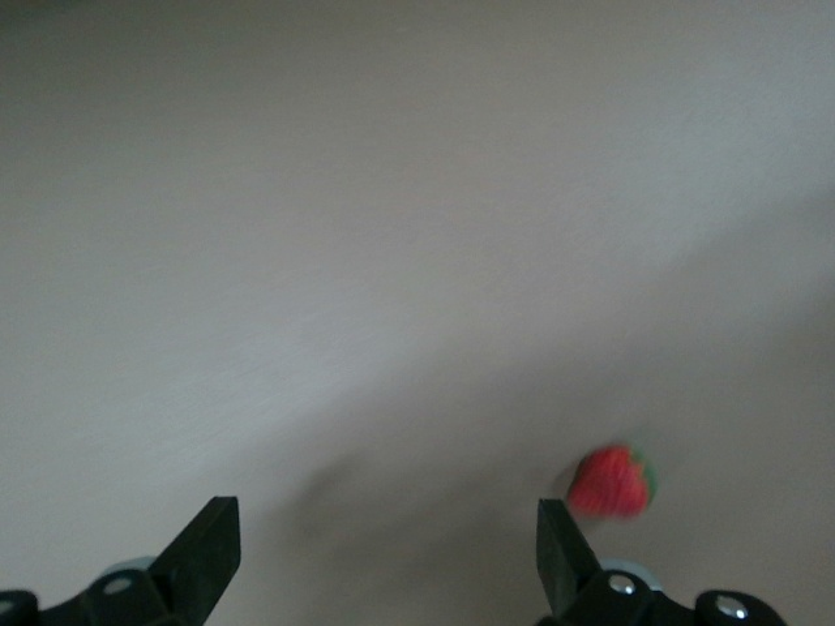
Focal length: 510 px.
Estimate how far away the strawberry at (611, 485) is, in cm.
23.7
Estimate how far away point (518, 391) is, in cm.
24.6
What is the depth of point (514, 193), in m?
0.263
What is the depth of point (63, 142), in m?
0.241
